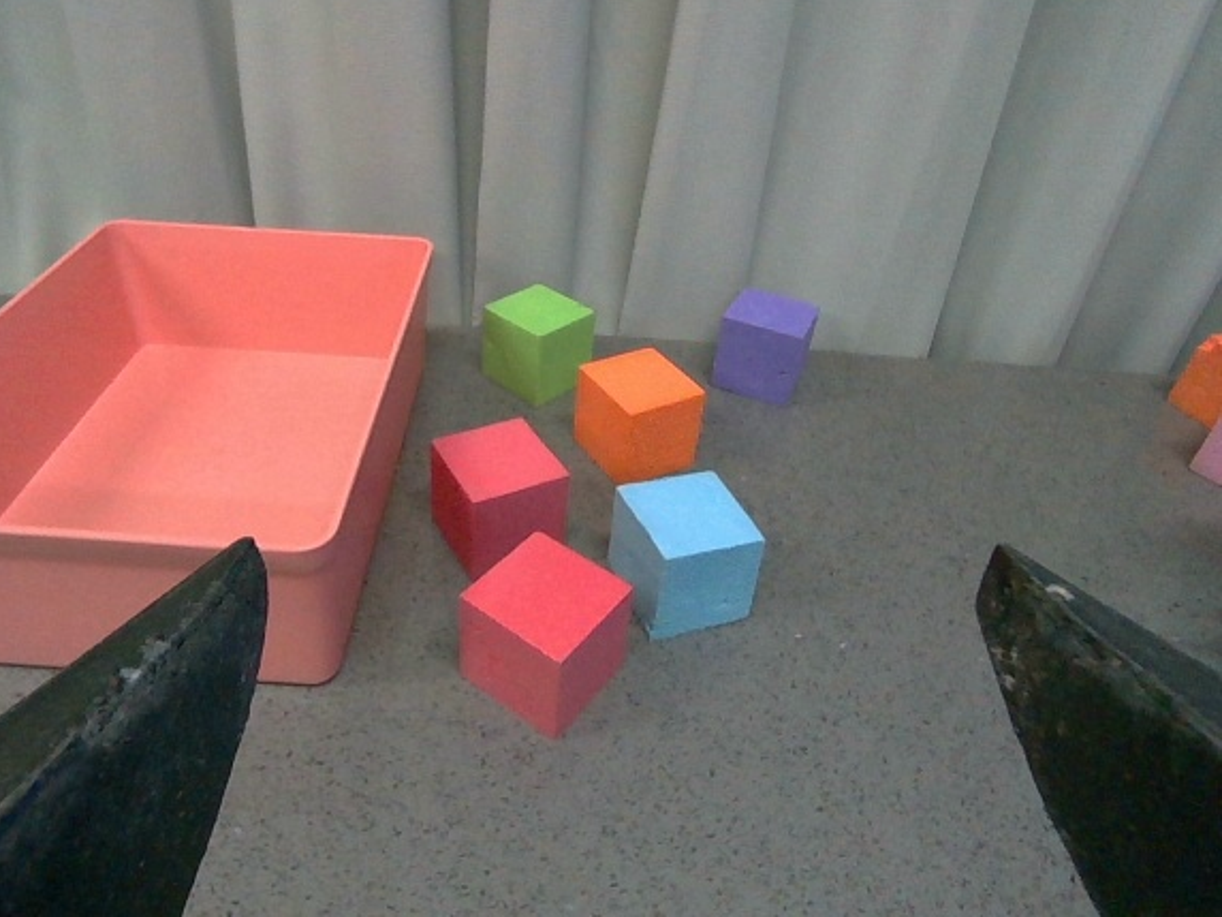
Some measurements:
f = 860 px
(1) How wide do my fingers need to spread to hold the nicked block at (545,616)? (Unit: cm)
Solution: 8.1 cm
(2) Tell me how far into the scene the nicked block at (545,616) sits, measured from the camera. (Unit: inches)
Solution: 15.1 in
